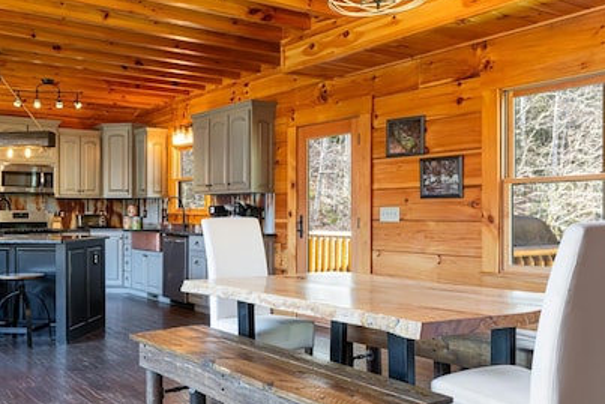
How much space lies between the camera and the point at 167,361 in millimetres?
3004

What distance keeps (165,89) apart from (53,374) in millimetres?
4618

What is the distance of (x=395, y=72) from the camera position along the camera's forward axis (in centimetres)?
536

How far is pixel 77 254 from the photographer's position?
5.39 m

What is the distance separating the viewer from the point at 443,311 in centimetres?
234

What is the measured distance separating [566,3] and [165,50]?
349 centimetres

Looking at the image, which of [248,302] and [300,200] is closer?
[248,302]

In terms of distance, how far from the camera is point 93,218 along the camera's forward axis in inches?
357

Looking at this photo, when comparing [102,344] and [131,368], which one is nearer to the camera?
[131,368]

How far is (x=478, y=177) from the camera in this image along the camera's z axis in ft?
15.5

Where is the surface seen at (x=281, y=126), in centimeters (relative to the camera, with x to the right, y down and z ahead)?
(-23, -79, 660)

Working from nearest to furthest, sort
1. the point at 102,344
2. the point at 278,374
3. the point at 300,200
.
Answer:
the point at 278,374, the point at 102,344, the point at 300,200

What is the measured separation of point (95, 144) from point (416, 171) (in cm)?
537

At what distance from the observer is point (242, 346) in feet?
9.77

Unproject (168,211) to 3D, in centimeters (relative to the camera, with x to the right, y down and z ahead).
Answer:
(-188, 13, 860)

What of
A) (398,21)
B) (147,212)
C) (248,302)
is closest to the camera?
(248,302)

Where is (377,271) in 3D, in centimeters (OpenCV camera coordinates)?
(64, 60, 546)

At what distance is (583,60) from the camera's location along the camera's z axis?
13.5 feet

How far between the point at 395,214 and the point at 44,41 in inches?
135

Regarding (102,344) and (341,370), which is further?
(102,344)

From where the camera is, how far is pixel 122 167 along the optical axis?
28.5ft

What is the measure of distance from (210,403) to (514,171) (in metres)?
2.62

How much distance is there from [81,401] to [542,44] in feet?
12.2
